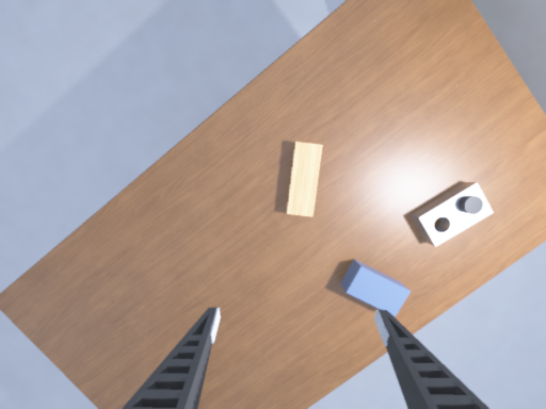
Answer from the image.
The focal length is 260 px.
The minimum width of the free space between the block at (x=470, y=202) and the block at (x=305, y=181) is 169 mm.
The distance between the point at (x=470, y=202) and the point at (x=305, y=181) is 255 mm.
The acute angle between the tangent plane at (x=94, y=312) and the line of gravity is 90 degrees.
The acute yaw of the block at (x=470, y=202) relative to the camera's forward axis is 58 degrees.
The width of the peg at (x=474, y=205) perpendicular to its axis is 29 mm.
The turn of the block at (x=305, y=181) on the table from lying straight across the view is 84 degrees.
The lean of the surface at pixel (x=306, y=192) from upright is 90 degrees.
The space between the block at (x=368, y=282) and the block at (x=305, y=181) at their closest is 110 mm.
